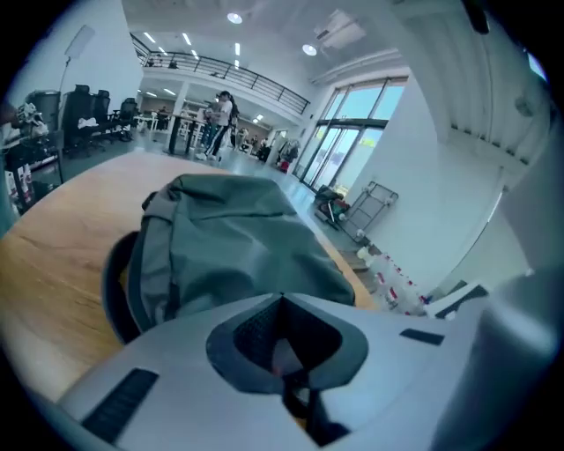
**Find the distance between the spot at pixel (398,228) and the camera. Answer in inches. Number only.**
68.9

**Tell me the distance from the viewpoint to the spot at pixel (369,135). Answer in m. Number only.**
2.749

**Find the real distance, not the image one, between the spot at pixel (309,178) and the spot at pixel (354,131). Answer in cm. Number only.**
219.1

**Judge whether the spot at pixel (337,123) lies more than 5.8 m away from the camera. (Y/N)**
N.

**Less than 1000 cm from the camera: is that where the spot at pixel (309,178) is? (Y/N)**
Y.

